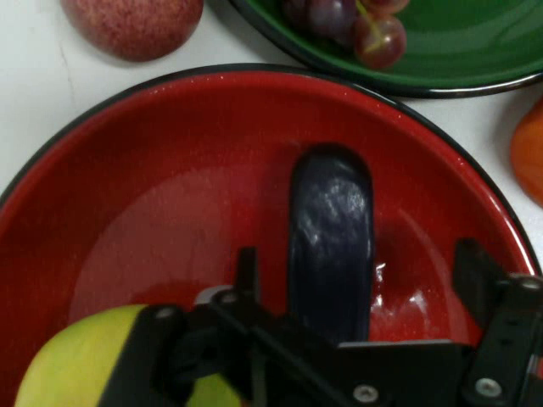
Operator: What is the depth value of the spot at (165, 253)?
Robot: 23.3 cm.
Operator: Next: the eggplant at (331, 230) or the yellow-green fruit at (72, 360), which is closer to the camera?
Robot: The yellow-green fruit.
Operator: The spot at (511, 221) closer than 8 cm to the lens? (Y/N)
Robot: N.
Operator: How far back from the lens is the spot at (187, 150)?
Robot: 22.8 cm.
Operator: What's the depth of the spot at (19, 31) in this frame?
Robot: 24.1 cm.
